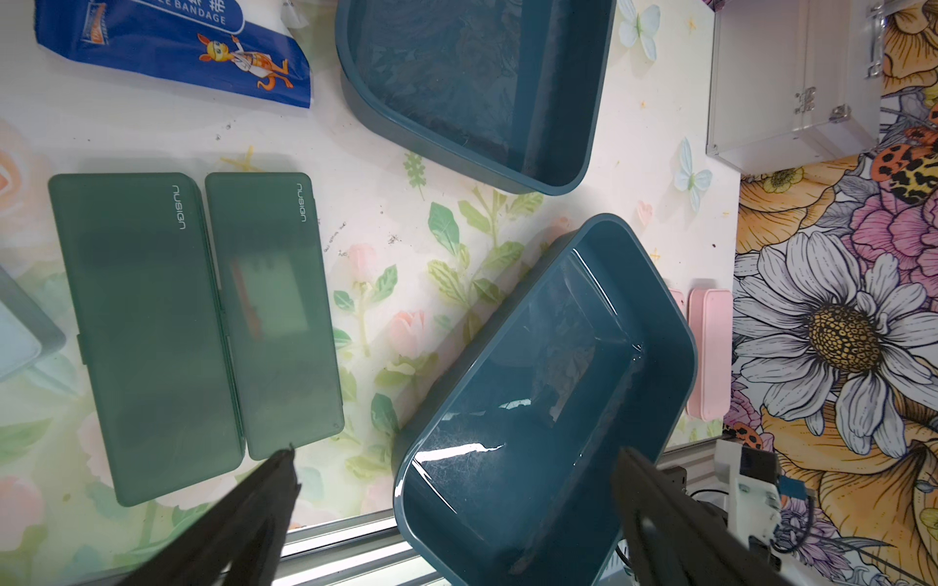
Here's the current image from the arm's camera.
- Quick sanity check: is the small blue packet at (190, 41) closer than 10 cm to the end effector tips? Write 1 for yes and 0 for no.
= 0
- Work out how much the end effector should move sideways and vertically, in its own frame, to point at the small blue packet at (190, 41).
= 17.7 cm to the left, 12.4 cm up
